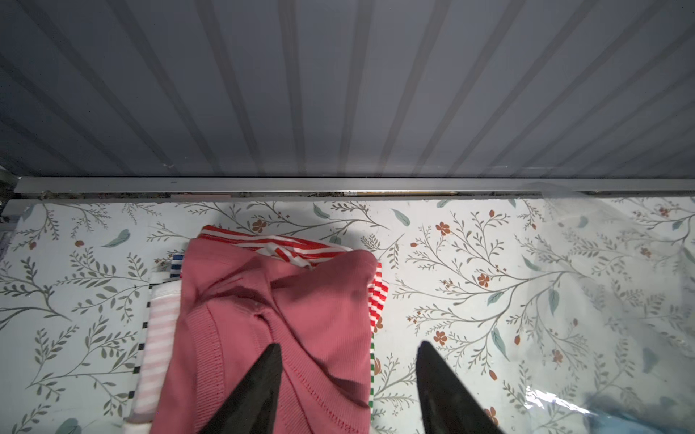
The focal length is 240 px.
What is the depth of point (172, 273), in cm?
25.1
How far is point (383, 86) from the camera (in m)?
0.24
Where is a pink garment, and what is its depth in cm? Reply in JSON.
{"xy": [254, 302], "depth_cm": 19.9}
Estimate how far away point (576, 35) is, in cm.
20.5
